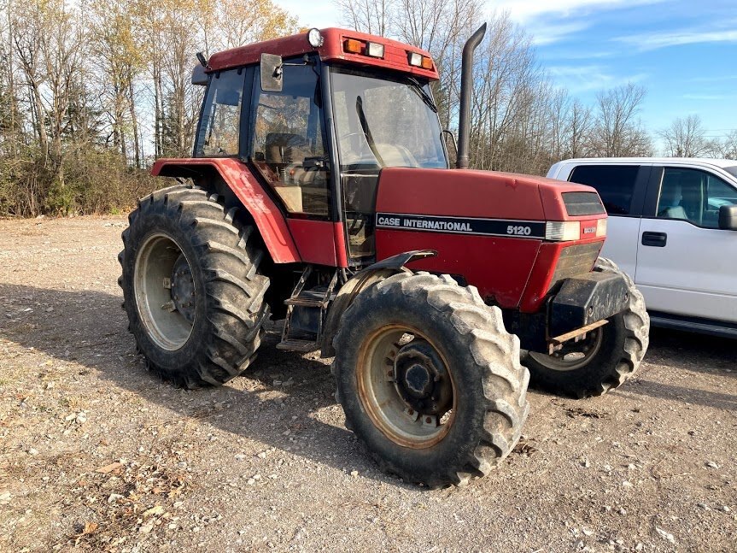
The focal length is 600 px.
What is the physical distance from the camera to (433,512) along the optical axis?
2.96m

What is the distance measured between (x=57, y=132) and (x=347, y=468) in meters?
17.5

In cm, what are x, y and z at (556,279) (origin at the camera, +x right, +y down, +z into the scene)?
(118, 2, 373)

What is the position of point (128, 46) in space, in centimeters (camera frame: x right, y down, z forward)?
(-922, -882, 2286)

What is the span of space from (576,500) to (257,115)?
335cm

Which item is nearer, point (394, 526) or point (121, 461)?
point (394, 526)

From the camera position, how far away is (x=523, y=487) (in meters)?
3.21

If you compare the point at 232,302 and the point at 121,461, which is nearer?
the point at 121,461

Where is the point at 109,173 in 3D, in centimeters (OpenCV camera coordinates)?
(-787, -312, 1811)

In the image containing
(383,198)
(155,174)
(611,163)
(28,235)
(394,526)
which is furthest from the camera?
(28,235)

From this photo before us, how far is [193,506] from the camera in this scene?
9.81 feet

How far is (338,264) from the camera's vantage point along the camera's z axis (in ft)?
13.5

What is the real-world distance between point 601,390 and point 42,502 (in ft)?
12.2

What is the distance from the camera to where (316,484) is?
3.23m

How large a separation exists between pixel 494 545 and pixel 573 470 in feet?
3.10

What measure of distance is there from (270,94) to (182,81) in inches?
875

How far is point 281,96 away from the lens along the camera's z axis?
432 centimetres

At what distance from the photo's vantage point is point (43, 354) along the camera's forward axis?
5242mm

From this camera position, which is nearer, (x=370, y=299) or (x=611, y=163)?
(x=370, y=299)

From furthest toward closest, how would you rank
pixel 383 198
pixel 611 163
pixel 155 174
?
pixel 611 163
pixel 155 174
pixel 383 198

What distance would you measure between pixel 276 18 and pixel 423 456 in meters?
28.6

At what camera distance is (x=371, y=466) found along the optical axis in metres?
3.42

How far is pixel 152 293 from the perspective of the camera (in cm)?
497
